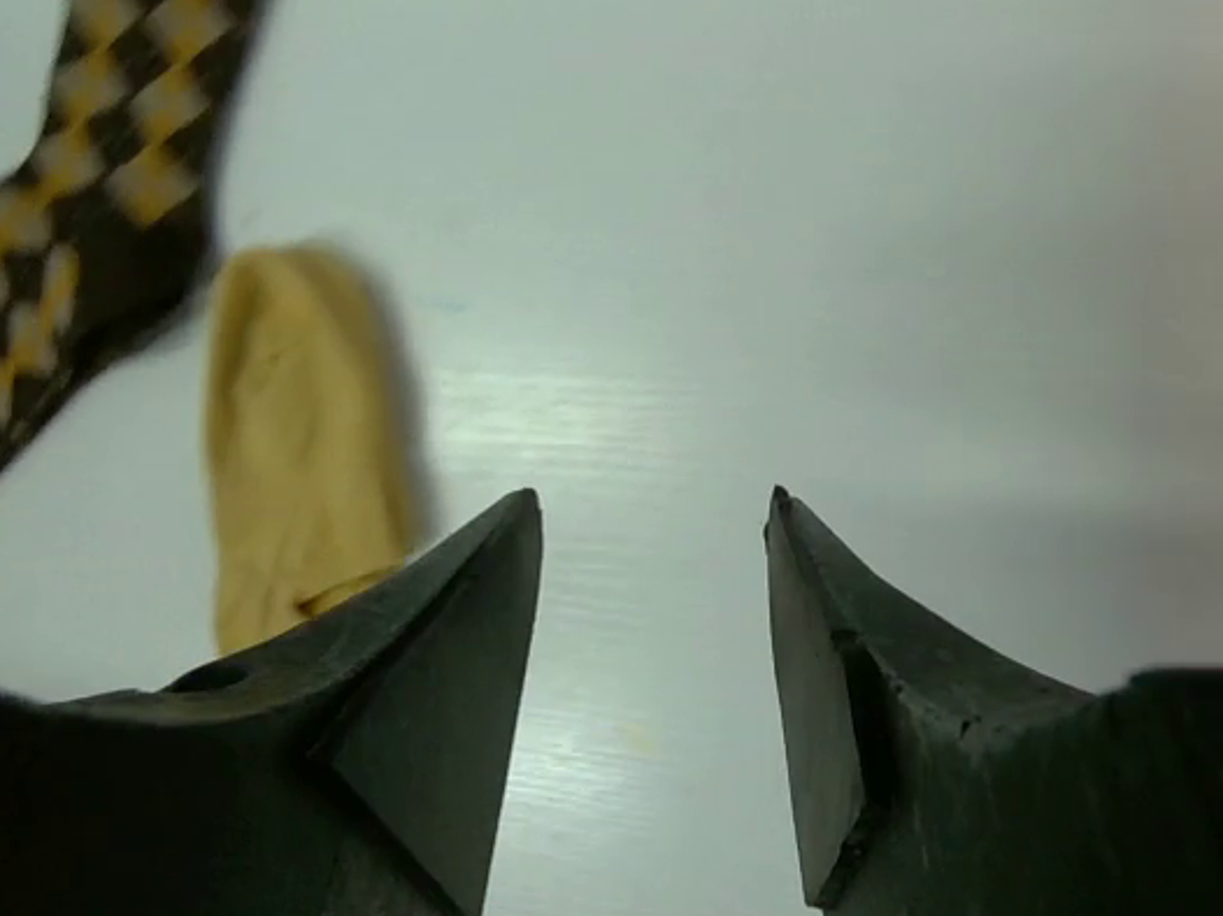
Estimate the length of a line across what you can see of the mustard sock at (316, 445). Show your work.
True size: about 7.4 cm
Edges: (208, 452), (401, 441)
Apparent size = sqrt((401 - 208)^2 + (452 - 441)^2) = 193 px
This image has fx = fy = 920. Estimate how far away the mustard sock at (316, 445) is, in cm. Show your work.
Distance from the camera = focal length * true size / apparent size = 920 * 7.4 / 193 = 35.3 cm
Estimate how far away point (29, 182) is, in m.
0.364
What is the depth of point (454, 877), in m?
0.097
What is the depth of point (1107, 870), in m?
0.036
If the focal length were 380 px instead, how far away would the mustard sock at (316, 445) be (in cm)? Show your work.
Distance from the camera = focal length * true size / apparent size = 380 * 7.4 / 193 = 14.6 cm
